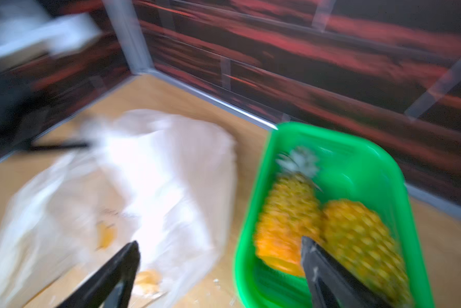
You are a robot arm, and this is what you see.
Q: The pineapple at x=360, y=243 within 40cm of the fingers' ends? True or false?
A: True.
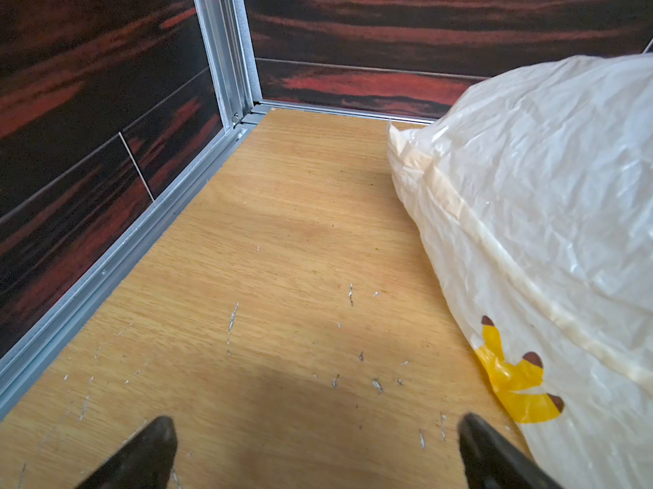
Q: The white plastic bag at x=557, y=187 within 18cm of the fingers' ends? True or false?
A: True.
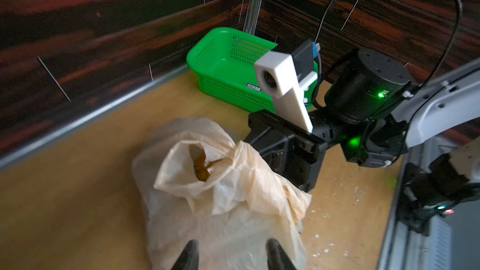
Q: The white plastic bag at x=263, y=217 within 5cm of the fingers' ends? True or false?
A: False.
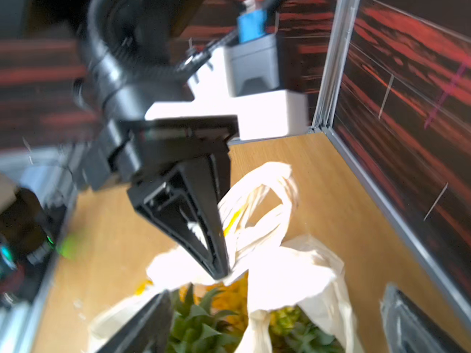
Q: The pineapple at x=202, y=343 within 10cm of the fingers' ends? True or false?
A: False.
